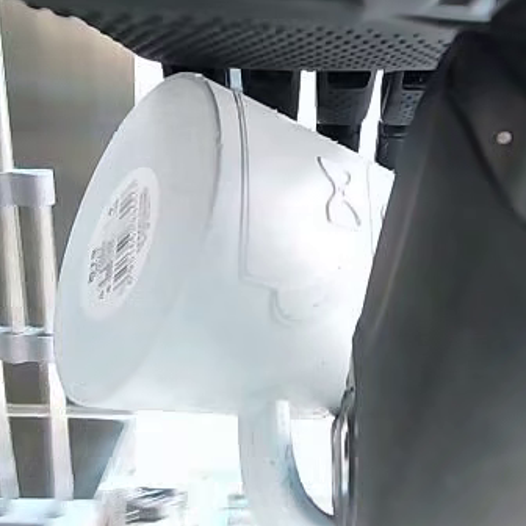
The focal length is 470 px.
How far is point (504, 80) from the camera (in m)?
0.05
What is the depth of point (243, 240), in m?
0.08
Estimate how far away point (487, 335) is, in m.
0.05
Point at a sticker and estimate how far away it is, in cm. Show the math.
Position in the image: (126, 227)
Edge pixels: (104, 317), (138, 170)
Size in pixels = √((138 - 104)² + (317 - 170)²) = 151 px
Real size ≈ 3.1 cm
Depth = focal length · real size / size in pixels = 470 · 3.1 / 151 = 9.6 cm
